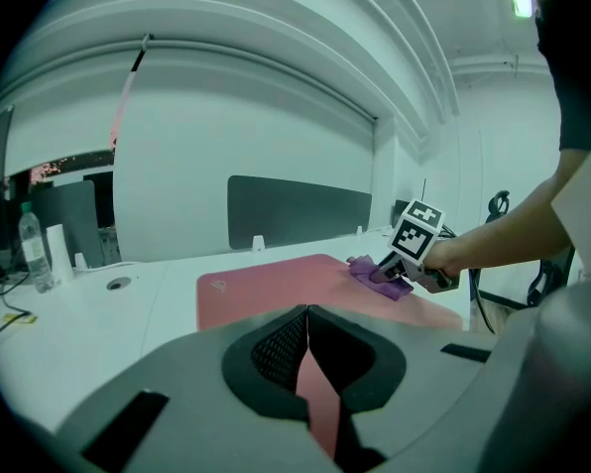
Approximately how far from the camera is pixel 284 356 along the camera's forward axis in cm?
7.6

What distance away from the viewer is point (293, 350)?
0.278 feet

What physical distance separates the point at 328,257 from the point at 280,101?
0.856 meters

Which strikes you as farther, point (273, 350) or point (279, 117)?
point (279, 117)

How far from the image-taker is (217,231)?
671 millimetres

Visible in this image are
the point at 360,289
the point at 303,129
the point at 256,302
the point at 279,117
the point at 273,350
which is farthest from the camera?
the point at 303,129

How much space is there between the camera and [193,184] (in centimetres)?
56.9

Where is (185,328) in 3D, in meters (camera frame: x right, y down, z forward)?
(-0.165, 0.138, 0.178)

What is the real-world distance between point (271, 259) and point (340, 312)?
15.03 inches

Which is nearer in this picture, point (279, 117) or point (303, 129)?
point (279, 117)

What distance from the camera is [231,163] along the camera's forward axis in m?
0.631

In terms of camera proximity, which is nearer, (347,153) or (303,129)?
(303,129)

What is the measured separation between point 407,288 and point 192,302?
433 millimetres

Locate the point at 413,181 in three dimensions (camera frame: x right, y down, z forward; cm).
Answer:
(142.3, -65.9, 143.7)

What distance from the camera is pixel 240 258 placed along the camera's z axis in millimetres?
450

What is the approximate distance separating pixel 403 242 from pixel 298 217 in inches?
16.36

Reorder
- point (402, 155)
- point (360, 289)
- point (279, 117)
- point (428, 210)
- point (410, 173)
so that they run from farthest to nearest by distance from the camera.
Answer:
point (410, 173)
point (402, 155)
point (279, 117)
point (360, 289)
point (428, 210)

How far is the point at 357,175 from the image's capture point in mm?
1116

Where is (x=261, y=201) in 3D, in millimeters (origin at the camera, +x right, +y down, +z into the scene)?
(-113, -114, 482)

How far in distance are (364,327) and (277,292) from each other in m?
0.247

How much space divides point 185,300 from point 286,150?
80.5 cm

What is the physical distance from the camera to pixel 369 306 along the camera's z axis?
25.0 cm

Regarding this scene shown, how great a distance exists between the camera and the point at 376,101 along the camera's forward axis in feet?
2.758
